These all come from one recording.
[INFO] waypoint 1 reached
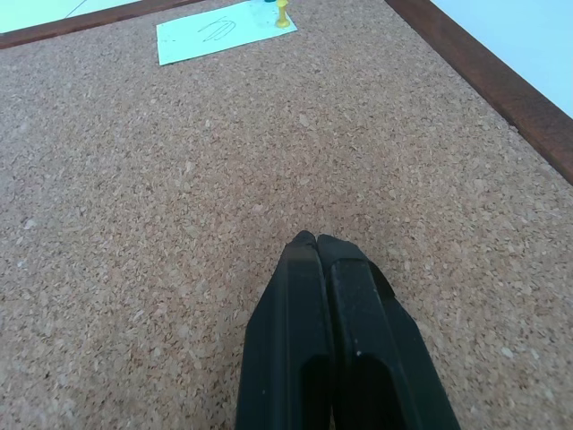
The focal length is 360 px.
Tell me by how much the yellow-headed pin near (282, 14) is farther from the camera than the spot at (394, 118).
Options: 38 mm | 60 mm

60 mm

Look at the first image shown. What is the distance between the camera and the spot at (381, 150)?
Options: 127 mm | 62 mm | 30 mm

127 mm

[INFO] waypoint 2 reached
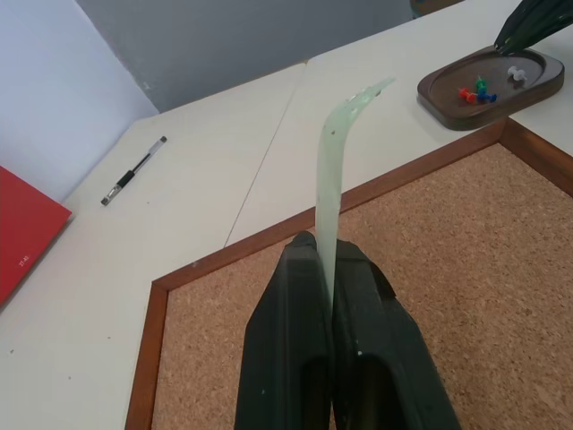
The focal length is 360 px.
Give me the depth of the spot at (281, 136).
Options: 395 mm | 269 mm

395 mm

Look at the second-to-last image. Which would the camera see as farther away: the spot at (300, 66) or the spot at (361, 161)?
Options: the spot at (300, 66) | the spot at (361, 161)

the spot at (300, 66)

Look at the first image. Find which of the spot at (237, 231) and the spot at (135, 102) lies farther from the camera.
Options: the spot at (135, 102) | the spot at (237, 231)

the spot at (135, 102)

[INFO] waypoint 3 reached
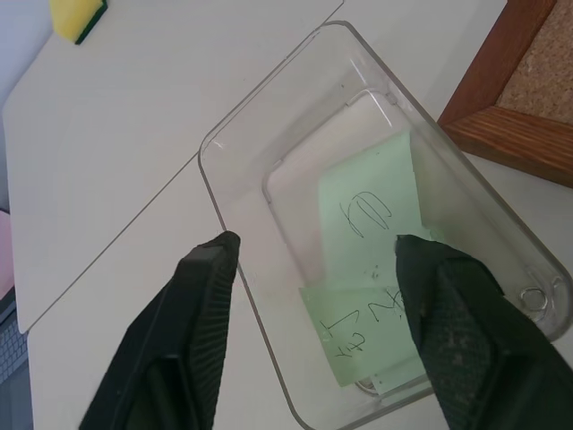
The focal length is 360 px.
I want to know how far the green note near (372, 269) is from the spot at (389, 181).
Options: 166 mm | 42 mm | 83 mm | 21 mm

42 mm

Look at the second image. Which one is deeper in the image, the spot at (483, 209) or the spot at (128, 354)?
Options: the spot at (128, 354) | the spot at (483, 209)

the spot at (128, 354)

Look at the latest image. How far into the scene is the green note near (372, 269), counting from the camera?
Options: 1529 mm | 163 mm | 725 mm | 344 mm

163 mm

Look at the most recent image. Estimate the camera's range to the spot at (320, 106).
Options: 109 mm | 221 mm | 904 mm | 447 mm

221 mm

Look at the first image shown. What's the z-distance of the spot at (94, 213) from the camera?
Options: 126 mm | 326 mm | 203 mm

126 mm

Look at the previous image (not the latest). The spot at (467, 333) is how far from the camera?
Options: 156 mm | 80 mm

156 mm

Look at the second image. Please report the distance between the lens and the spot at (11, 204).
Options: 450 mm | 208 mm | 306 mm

450 mm

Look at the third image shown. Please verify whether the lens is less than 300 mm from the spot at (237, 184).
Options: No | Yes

Yes

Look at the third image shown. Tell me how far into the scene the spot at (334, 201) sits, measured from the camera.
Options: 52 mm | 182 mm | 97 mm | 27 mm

182 mm

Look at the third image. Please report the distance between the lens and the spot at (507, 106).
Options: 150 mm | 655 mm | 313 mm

150 mm

